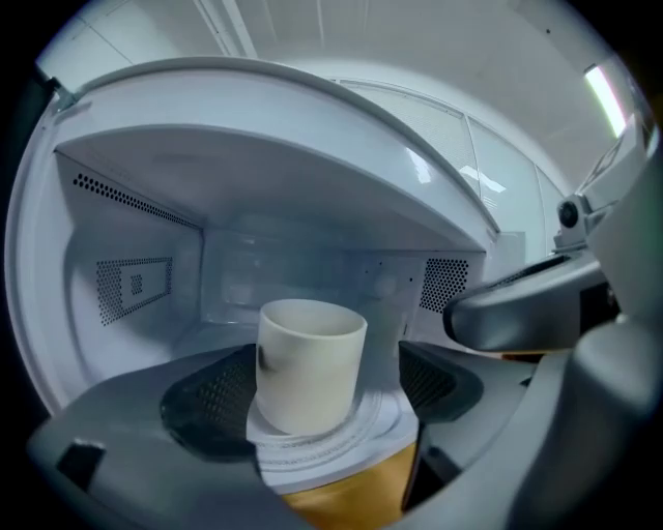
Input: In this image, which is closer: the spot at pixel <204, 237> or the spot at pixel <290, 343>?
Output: In the comparison between the spot at pixel <204, 237> and the spot at pixel <290, 343>, the closer to the camera is the spot at pixel <290, 343>.
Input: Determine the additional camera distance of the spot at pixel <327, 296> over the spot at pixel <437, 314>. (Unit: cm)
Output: Measured from the camera, the spot at pixel <327, 296> sits behind the spot at pixel <437, 314> by 20.2 cm.
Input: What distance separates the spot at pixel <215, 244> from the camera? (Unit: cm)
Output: The camera is separated from the spot at pixel <215, 244> by 25.1 cm.
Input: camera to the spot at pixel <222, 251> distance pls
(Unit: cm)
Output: The image puts the spot at pixel <222, 251> at a depth of 25.8 cm.
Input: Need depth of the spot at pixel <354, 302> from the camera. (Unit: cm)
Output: The spot at pixel <354, 302> has a depth from the camera of 28.9 cm.
